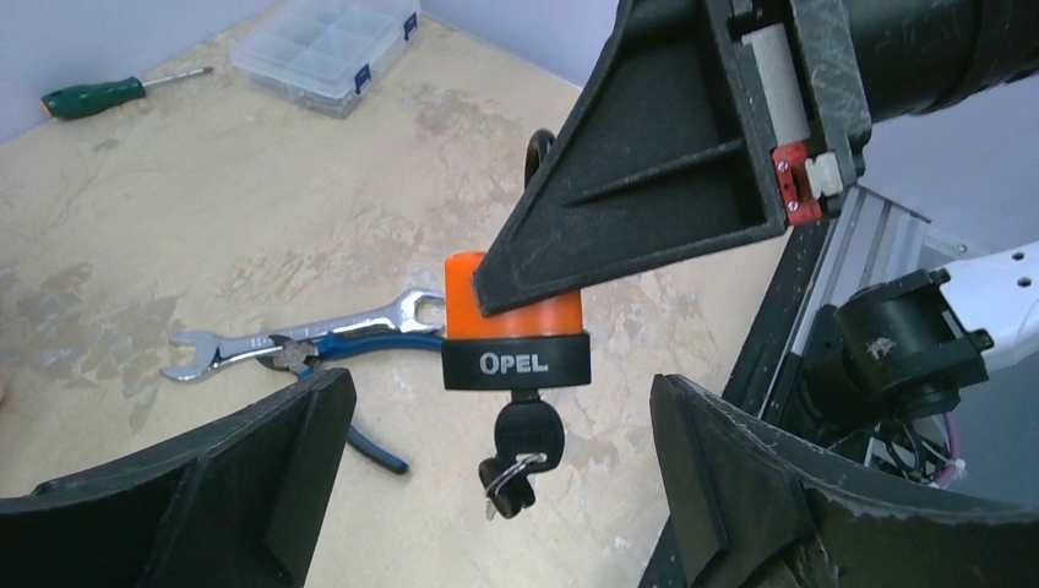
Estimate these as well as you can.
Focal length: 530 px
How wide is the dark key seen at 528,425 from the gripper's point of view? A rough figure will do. Approximately 21 mm
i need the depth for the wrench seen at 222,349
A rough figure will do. Approximately 416 mm
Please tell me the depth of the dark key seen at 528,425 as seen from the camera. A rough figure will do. Approximately 159 mm
